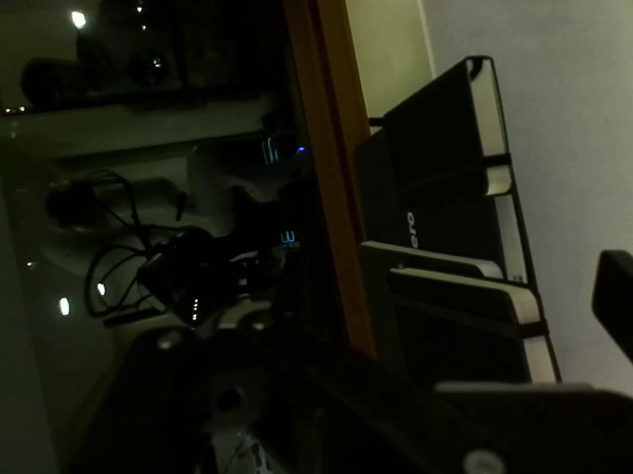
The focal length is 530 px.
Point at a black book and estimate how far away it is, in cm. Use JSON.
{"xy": [446, 125], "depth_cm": 27.7}
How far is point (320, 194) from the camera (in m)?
0.525
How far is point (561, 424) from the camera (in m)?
0.088
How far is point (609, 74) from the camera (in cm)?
38.8
